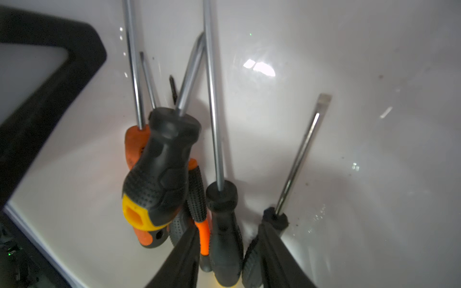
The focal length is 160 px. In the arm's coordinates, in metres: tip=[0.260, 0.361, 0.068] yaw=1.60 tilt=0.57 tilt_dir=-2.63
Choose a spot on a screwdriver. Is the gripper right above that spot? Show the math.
Screwdriver: pixel (226, 245)
Spot straight below the gripper: (231, 228)
Offset right in the image ≈ -0.004 m
Offset up in the image ≈ -0.013 m
Image right, in the arm's axes = (cos(yaw), sin(yaw)) = (cos(1.60), sin(1.60)) = (-0.029, 1.000)
Image up, in the arm's axes = (-sin(yaw), cos(yaw)) = (-1.000, -0.029)
Move = offset right × image right + offset up × image up = -0.004 × (-0.029, 1.000) + (-0.013) × (-1.000, -0.029) = (0.013, -0.004) m
New position = tip + move = (0.260, 0.361) + (0.013, -0.004) = (0.273, 0.357) m
Distance to move = √(0.013² + (-0.004)²) = 0.014 m
Lined up (within 0.02 m)? 0.014 < 0.02, so yes
